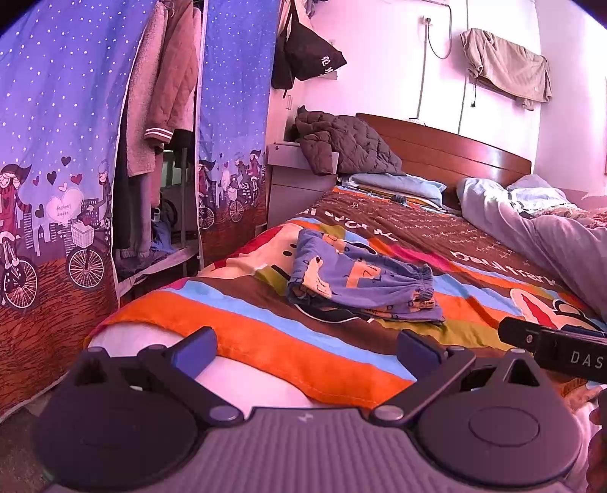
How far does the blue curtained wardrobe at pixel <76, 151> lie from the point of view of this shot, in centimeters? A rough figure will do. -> 42
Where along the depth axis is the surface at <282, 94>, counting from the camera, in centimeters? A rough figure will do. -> 154
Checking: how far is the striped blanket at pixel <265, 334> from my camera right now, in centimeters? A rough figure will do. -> 20
